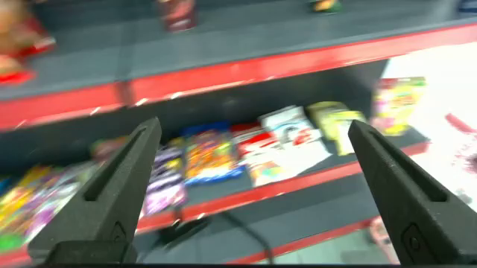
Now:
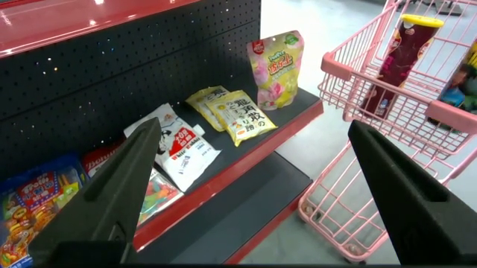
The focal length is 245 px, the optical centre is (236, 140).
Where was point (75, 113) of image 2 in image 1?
[239, 96]
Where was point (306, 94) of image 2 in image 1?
[416, 133]
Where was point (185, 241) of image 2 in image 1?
[270, 211]
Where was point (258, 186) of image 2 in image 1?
[341, 194]
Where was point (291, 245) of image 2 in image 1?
[354, 253]
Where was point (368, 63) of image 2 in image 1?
out of view
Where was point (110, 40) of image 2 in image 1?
hidden
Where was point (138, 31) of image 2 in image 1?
hidden
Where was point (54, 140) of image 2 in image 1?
[221, 110]
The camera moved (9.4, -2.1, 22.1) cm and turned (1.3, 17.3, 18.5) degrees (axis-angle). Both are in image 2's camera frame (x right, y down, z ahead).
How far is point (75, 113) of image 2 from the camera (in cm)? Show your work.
Same point in image 1: (239, 96)
Lens distortion: small
Without the rotation = (239, 96) rotated by (-1.3, -17.3, -18.5) degrees = (150, 113)
Parallax in x = 150 - 75 = 75 px
Pixels from centre = 150 - 236 = -86 px
Depth = (focal length · move right - pixels from centre · move ahead) / parallax = (245 · 9.4 - (-86) · 22.1) / 75 = (2303 - (-1900.6)) / 75 = 4203.6 / 75 = 56.0 cm
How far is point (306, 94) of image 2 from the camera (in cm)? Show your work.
Same point in image 1: (416, 133)
Lens distortion: small
Without the rotation = (416, 133) rotated by (-1.3, -17.3, -18.5) degrees = (313, 101)
Parallax in x = 313 - 306 = 7 px, too small to triangulate
Depth ≈ 73.3 cm
